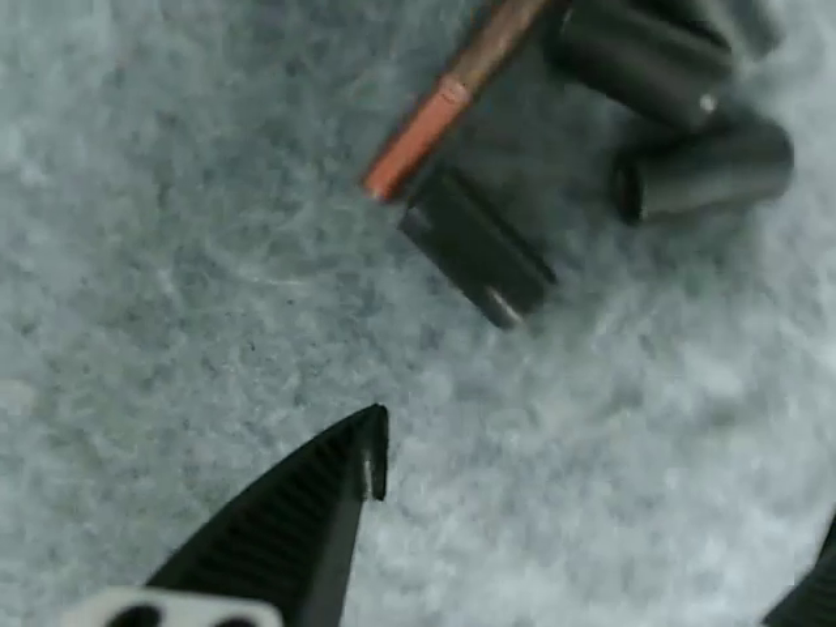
For the black sleeve located at [477, 248], the width is seventeen millimetres.
The maximum extent of the black sleeve located at [477, 248] is roughly thirty-six millimetres.
The distance of the black sleeve located at [477, 248] from the copper bolt located at [451, 92] is about thirty-three millimetres.
